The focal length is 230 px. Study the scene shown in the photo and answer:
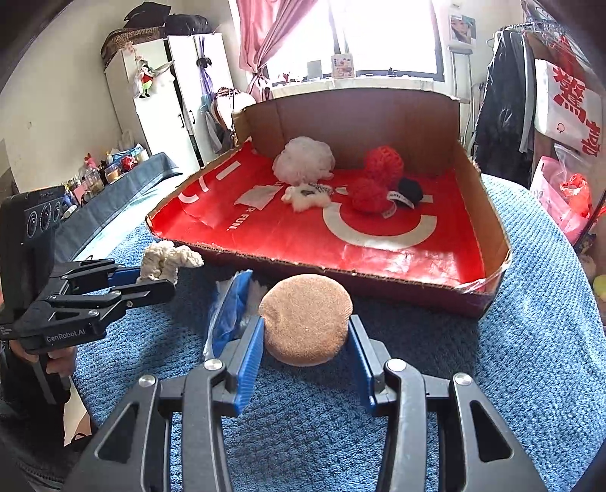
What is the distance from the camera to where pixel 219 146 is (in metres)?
1.637

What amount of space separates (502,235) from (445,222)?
126mm

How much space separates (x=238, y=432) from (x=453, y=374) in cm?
14.7

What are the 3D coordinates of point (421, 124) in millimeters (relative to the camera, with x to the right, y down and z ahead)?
(169, -199, 260)

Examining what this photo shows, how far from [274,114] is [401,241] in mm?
300

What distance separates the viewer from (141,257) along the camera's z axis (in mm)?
285

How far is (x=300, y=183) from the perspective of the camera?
30.8 cm

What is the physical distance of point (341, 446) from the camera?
103 millimetres

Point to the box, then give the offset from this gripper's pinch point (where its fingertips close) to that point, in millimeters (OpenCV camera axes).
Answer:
[489,242], offset (136, -51, 2)

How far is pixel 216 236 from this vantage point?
0.903 feet

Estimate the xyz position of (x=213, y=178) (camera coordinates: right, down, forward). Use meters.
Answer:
(-0.143, -0.135, 0.333)

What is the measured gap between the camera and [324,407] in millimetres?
125

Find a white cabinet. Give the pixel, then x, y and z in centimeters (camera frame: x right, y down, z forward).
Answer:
(167,110), at (-100.0, -111.8, 120.7)

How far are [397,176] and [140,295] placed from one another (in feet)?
1.021

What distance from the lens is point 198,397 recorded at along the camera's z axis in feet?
0.195

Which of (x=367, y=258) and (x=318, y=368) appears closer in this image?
(x=318, y=368)

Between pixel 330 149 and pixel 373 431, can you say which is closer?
pixel 373 431

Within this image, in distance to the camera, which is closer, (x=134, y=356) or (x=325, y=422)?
(x=325, y=422)

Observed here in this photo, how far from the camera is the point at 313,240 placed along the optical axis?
23.8cm
